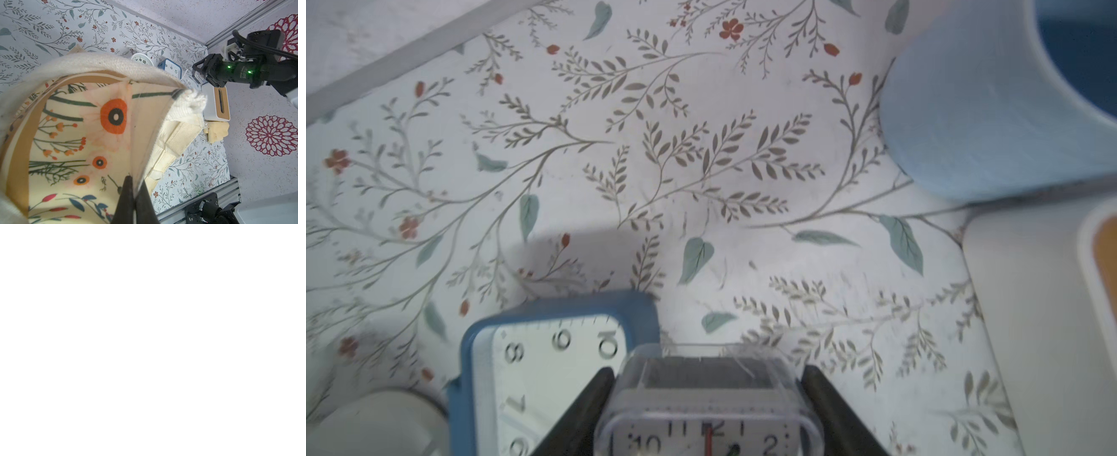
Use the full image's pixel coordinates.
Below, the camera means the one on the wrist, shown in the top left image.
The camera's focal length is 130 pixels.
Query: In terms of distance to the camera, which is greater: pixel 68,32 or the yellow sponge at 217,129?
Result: yellow sponge at 217,129
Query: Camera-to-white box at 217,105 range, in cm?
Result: 63
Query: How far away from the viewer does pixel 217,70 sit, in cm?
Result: 42
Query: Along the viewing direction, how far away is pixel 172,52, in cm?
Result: 58
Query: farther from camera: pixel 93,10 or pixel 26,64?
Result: pixel 93,10
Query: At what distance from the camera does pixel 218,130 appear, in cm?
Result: 65
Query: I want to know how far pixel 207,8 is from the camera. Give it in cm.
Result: 60
